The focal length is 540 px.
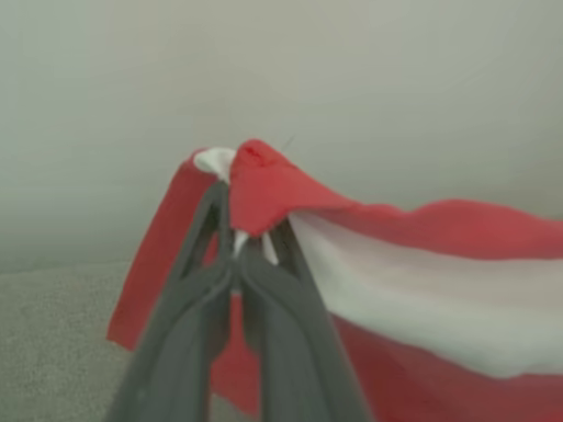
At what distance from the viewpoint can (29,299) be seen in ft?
0.96

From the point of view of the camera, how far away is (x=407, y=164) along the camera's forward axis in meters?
0.62

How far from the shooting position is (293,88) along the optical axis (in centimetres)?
47.9

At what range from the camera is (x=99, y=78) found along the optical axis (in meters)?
0.39

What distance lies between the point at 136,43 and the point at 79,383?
0.816 feet

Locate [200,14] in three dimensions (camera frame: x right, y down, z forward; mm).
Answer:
(-62, -151, 397)

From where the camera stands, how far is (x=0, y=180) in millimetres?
406

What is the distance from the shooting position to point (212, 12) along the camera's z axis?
0.40 m

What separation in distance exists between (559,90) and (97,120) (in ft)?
1.78

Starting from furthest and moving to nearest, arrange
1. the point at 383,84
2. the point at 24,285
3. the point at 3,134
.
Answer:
the point at 383,84 > the point at 3,134 > the point at 24,285

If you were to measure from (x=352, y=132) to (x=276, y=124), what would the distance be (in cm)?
9.3

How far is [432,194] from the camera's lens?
67.1cm

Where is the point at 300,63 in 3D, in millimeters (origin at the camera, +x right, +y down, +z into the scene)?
(16, -131, 466)

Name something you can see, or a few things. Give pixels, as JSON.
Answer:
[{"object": "garment", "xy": [515, 337]}]

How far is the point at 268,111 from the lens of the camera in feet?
1.59

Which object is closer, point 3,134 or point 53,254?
point 3,134

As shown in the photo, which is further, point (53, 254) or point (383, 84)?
point (383, 84)

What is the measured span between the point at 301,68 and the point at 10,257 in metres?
0.31
